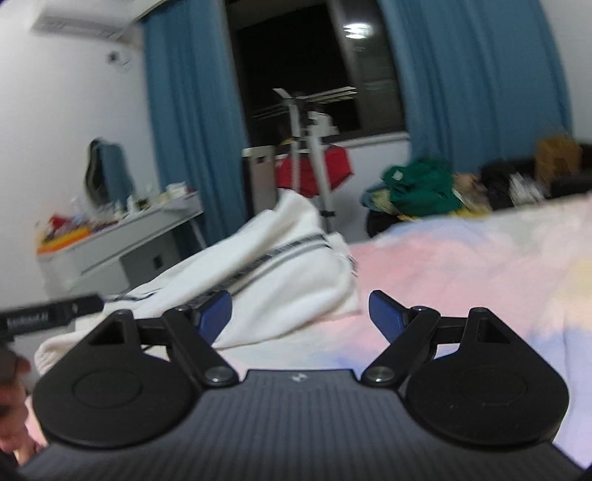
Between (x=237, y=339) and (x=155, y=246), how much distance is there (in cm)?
192.7

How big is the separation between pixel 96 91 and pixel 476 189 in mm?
2580

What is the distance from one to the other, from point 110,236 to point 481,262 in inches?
59.28

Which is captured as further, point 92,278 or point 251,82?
point 251,82

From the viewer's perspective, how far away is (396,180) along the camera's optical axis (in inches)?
53.80

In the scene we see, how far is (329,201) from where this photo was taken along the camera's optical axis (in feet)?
4.181

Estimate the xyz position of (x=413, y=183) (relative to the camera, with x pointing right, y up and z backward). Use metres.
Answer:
(0.573, 0.253, -1.328)

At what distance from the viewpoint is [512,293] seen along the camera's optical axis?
328mm

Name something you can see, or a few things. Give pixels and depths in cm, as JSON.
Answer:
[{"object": "bedspread", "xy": [462, 259], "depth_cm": 44.6}]

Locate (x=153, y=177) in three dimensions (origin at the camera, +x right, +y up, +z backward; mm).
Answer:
(-1221, 457, -2017)

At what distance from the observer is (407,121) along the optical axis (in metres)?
1.592

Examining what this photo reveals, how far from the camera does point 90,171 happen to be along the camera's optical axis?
4.531 ft

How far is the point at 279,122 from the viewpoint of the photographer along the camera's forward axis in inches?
87.20

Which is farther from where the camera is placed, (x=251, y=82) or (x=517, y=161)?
(x=251, y=82)

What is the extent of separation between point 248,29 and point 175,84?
763mm

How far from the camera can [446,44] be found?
131.2 cm

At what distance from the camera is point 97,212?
4.760 feet
